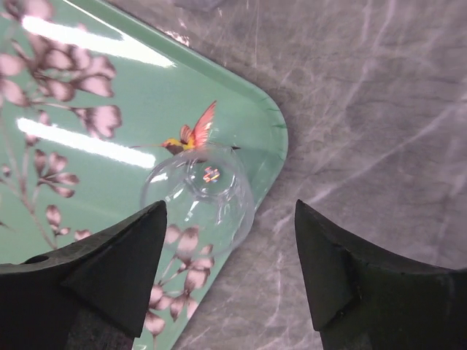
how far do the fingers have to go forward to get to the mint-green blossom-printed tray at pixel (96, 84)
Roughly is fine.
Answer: 0.10 m
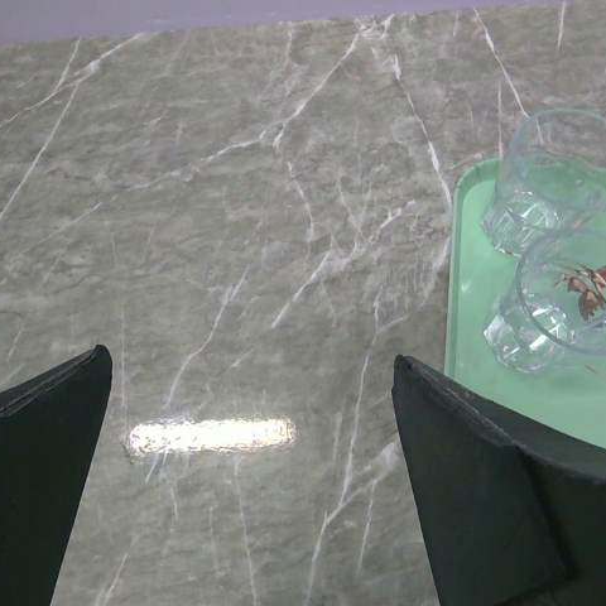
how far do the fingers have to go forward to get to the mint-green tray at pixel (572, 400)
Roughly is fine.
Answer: 0.10 m
